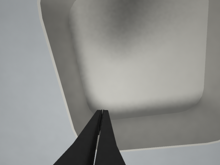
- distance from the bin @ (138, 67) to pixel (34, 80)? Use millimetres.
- ~208 mm
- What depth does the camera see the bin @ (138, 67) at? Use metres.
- ~0.228 m
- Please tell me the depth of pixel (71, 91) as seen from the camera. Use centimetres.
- ~18.5 cm
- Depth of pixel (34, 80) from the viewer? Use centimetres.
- ~24.9 cm
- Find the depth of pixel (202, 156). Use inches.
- ~11.1 in
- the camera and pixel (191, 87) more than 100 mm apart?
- Yes
